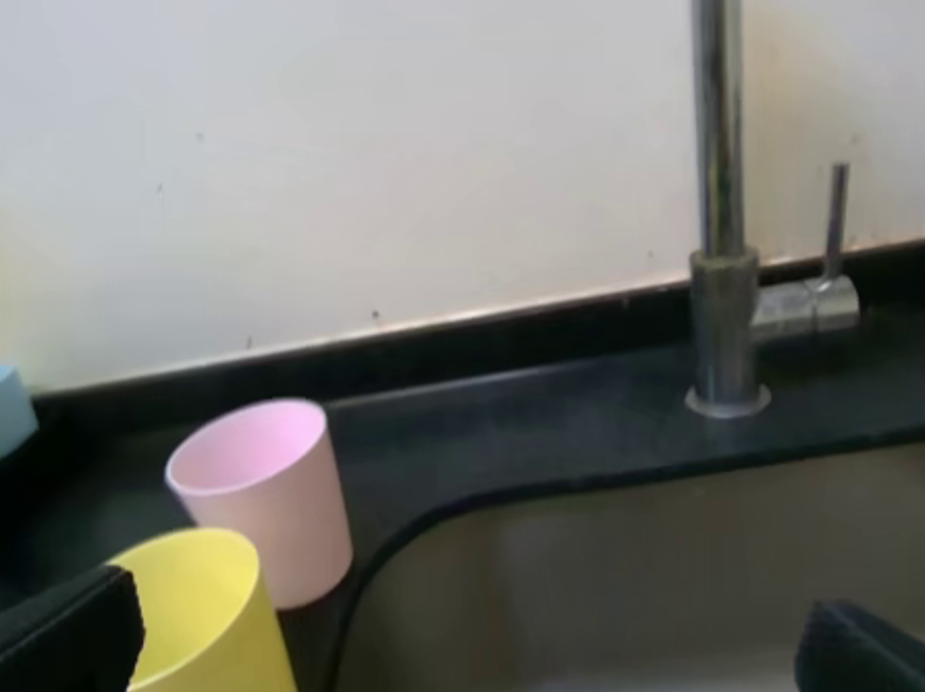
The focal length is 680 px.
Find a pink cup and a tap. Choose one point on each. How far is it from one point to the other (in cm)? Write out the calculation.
Pink cup: pixel (225, 466), depth ≈ 33.1 cm
Tap: pixel (747, 314), depth ≈ 38.2 cm
Difference in the image plane ≈ 28.6 cm
Depth difference = 38.2 - 33.1 = 5.1 cm
Total distance = √(difference in the image plane² + depth difference²) = √(28.6² + 5.1²) = 29.1 cm
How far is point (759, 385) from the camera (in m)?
0.424
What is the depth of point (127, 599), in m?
0.094
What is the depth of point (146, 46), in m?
0.440
